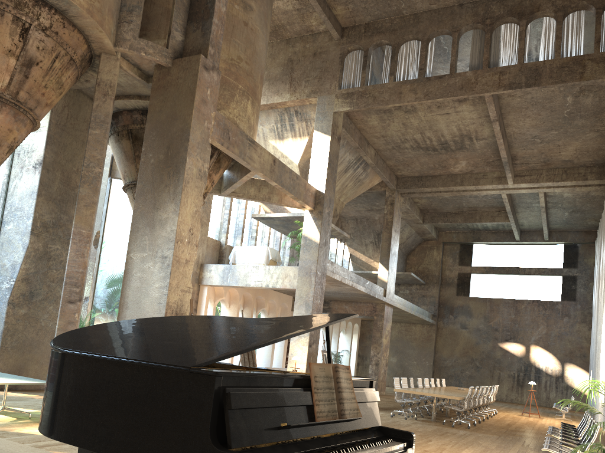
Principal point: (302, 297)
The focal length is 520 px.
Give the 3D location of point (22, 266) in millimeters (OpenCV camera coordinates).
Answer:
(-5566, -603, 10330)

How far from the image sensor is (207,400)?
5.40 ft

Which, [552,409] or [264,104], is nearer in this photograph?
[264,104]

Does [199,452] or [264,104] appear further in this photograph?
[264,104]

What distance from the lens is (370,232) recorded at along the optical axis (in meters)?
28.0

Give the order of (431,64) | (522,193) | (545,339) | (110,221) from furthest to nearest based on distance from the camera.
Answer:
(110,221) > (545,339) > (522,193) > (431,64)

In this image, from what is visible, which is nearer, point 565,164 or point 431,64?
point 431,64

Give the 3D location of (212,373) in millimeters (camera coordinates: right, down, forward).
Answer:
(-287, 244, 1657)

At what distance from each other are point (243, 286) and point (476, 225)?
54.3 feet

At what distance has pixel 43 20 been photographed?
8133 millimetres

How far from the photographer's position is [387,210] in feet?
73.6

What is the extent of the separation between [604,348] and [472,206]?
1050 cm

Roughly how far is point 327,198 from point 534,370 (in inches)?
707

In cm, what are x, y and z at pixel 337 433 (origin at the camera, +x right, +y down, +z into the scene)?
(15, 59, 224)

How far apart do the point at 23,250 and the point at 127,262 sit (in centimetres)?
262

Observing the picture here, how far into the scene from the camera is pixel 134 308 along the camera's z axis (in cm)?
909

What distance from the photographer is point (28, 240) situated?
1031 cm

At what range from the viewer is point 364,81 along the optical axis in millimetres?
15530

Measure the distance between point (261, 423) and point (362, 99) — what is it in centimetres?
1520

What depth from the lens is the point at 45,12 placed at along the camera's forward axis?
8.10 m

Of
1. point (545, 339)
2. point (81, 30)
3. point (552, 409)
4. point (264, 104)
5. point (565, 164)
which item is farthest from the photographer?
point (545, 339)

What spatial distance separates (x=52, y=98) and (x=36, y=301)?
416 centimetres

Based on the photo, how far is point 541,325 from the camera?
27.7 meters
